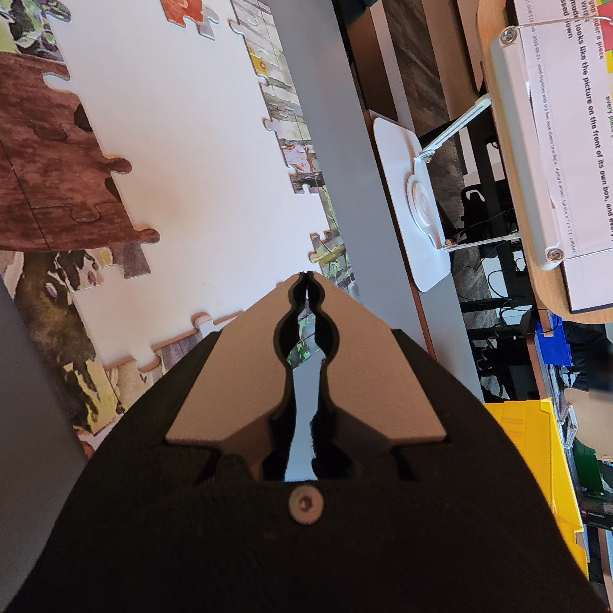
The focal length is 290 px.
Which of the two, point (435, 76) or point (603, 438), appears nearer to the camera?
point (603, 438)

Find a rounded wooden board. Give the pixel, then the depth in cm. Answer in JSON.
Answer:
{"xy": [489, 5], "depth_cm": 25.2}

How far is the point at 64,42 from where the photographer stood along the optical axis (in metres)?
0.127

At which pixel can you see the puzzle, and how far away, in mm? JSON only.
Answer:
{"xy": [56, 149], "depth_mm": 120}

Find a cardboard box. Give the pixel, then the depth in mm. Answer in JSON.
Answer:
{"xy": [600, 431], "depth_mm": 1391}

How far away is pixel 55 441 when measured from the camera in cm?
10.8

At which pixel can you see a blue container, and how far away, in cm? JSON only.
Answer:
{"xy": [553, 341], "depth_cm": 137.7}

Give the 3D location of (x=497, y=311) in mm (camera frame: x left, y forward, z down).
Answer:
(-2643, 4002, 59)

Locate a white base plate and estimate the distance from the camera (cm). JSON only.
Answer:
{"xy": [399, 178], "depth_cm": 37.6}

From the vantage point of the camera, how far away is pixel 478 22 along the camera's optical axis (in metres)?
0.257

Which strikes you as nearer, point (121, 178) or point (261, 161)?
point (121, 178)

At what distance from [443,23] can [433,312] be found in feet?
19.797

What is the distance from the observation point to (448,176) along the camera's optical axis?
3337 millimetres

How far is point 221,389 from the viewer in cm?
7.7

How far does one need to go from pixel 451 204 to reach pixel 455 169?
677 mm

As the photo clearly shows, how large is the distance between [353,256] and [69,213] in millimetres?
207

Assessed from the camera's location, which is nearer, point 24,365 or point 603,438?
point 24,365

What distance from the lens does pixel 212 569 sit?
4.4cm

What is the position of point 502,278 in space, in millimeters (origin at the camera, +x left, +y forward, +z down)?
(-2559, 3765, -366)

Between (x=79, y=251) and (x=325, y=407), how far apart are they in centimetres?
11.9

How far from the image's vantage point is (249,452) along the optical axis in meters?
0.069

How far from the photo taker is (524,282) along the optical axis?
130.9 cm
